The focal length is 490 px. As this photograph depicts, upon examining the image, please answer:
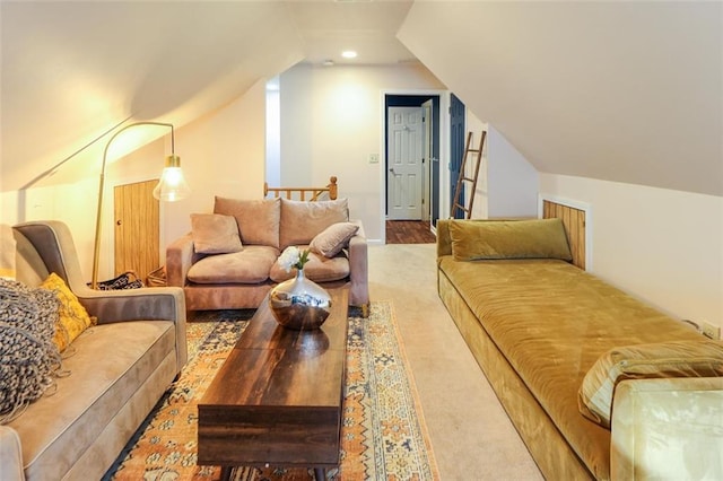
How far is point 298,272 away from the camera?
235 cm

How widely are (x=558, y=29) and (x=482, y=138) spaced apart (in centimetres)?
236

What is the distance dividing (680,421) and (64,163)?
318 cm

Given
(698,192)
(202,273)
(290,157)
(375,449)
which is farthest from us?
(290,157)

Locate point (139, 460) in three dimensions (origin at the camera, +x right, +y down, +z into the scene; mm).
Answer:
(-877, 868, 1939)

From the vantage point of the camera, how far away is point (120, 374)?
1870 mm

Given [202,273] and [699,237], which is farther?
[202,273]

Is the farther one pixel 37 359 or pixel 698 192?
pixel 698 192

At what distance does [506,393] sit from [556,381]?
20.4 inches

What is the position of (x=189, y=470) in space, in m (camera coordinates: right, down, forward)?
(-0.66, 0.88, 1.87)

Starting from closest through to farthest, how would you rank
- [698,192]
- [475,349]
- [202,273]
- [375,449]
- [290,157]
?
[375,449]
[698,192]
[475,349]
[202,273]
[290,157]

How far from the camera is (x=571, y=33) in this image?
2.25 metres

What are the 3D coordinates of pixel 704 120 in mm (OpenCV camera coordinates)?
(1376, -483, 1970)

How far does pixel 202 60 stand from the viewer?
10.5 feet

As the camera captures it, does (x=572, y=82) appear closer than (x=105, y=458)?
No

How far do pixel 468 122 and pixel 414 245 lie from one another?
6.06 feet

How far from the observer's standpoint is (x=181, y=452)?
1.99 m

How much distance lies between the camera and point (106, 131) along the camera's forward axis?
2918 mm

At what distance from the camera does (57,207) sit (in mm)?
3129

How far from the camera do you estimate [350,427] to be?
2166 mm

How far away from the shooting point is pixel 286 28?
13.3 ft

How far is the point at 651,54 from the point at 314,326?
180 cm

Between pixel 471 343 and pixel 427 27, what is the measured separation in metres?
2.37
